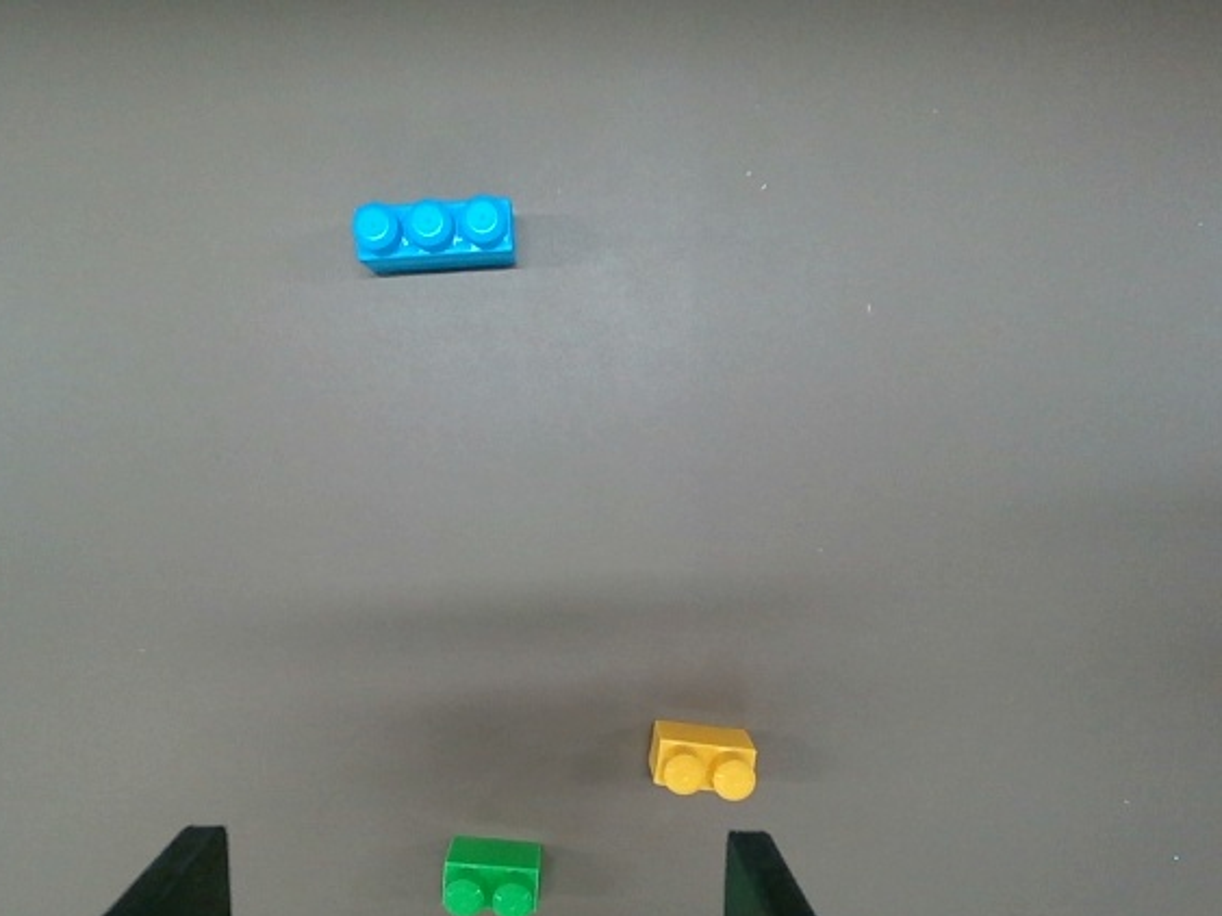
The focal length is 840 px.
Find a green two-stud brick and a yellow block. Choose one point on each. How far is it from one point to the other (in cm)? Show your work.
Green two-stud brick: at (491, 873), depth ≈ 55.1 cm
Yellow block: at (693, 758), depth ≈ 52.5 cm
Gap in the image plane ≈ 15.2 cm
Depth gap = 55.1 - 52.5 = 2.6 cm
Straight-line distance = √(gap in the image plane² + depth gap²) = √(15.2² + 2.6²) = 15.4 cm
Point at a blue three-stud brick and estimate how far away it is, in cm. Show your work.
Location: (433, 233)
Edges: (355, 240), (513, 229)
Span in pixels = √((513 - 355)² + (240 - 229)²) = 158 px
Physical span ≈ 9.1 cm
Distance = focal length · physical span / span in pixels = 840 · 9.1 / 158 = 48.4 cm
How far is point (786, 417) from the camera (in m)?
0.542
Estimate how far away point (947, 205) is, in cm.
52.1
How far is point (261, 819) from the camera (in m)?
0.587
